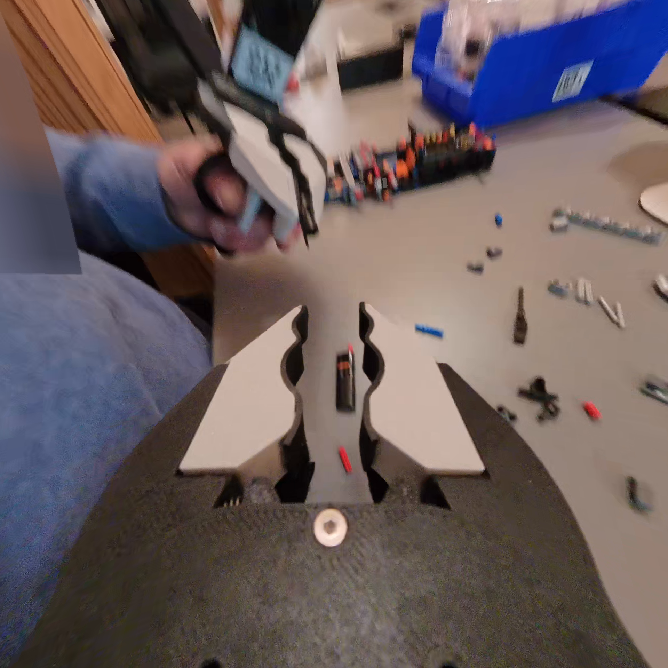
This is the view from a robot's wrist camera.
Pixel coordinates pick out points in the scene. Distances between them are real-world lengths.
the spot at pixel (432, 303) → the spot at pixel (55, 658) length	26.4 cm
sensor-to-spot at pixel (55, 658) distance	3.9 cm
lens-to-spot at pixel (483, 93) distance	36.9 cm
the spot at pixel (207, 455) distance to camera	6.5 cm
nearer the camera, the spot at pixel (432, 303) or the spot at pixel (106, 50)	the spot at pixel (432, 303)
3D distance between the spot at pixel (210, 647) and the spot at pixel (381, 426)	4.9 cm
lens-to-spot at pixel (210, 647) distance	3.8 cm
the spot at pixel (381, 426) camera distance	7.2 cm
